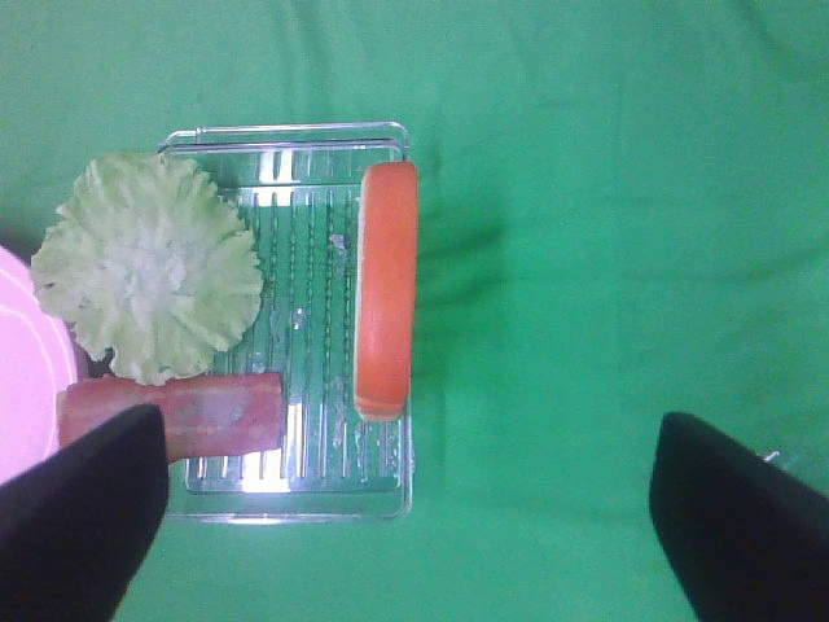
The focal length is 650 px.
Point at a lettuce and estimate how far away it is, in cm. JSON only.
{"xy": [148, 264], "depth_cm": 32.2}
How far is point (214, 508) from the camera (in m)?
0.345
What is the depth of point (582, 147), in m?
0.375
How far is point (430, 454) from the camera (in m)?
0.344
